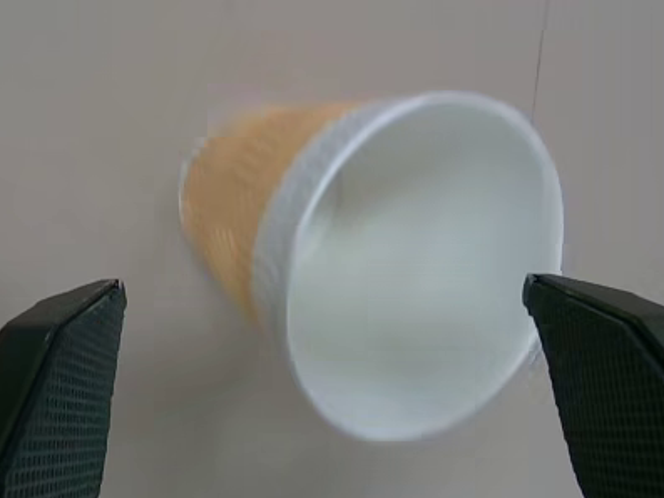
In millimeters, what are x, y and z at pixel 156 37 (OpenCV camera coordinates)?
(-49, -60, 179)

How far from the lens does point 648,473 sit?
77mm

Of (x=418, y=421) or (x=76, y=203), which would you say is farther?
(x=76, y=203)

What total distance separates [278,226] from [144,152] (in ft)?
0.263

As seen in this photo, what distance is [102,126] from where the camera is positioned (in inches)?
6.99

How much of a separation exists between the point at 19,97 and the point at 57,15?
0.024m

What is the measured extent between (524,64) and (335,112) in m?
0.160

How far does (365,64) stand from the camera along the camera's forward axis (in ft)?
0.738

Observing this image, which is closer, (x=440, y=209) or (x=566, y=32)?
(x=440, y=209)

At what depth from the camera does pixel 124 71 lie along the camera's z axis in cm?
17.7

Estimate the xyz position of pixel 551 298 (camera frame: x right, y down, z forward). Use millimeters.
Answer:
(32, 7, 103)

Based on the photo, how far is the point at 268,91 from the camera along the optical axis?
0.669ft

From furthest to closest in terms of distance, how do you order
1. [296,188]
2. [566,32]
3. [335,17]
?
1. [566,32]
2. [335,17]
3. [296,188]

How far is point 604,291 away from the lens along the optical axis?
0.096 m

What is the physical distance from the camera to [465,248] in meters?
0.163

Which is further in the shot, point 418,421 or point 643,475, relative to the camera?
point 418,421

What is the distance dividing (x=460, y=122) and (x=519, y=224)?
29 mm

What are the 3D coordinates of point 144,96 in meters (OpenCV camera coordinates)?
(-0.053, -0.044, 0.182)

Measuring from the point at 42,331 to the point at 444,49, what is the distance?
0.203 m

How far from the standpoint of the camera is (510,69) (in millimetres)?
268

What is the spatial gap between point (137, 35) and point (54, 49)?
0.023 metres

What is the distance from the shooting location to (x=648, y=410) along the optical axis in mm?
77

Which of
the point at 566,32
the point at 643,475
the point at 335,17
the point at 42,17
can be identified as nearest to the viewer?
the point at 643,475
